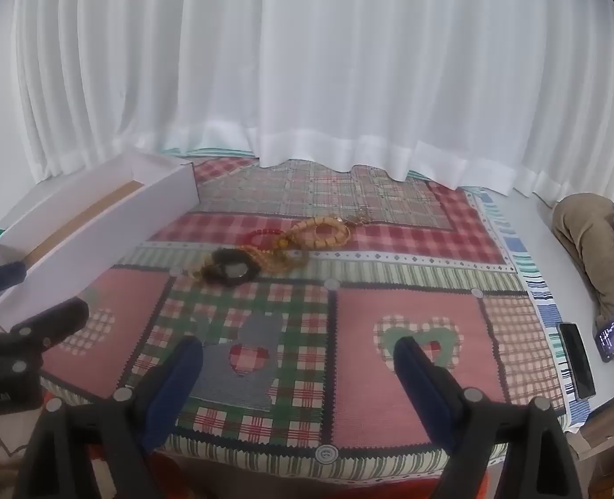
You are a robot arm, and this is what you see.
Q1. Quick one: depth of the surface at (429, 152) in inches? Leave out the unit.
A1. 24.9

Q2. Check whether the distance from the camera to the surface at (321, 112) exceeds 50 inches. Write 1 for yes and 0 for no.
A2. 0

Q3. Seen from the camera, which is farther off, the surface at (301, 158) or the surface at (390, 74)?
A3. surface at (301, 158)

